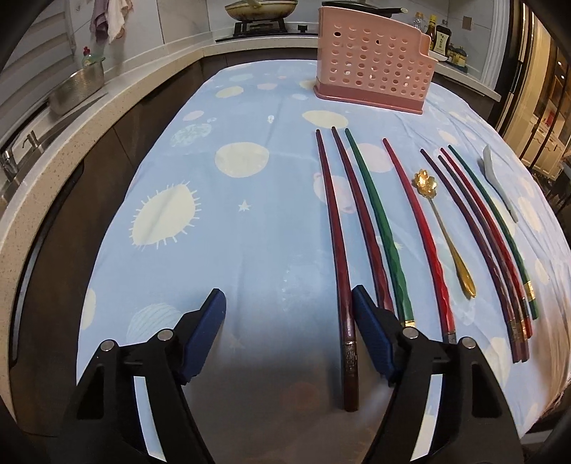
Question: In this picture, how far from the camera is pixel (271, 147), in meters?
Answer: 0.198

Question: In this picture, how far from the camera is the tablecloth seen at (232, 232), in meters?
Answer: 0.145

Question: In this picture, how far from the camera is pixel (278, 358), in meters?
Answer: 0.100

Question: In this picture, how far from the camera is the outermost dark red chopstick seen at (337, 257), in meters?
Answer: 0.133

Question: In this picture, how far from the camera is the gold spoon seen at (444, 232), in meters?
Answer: 0.143

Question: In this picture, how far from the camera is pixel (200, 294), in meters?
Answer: 0.120

